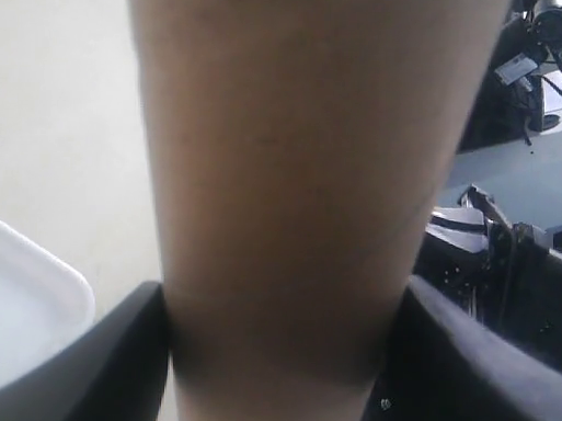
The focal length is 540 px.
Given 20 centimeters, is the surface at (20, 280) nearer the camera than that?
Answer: no
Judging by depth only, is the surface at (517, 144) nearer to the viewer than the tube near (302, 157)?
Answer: no
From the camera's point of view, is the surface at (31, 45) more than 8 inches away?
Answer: yes
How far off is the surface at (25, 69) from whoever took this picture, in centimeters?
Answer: 42.4 centimeters
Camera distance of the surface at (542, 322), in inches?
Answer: 13.0 inches
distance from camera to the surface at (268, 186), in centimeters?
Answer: 8.1 centimeters
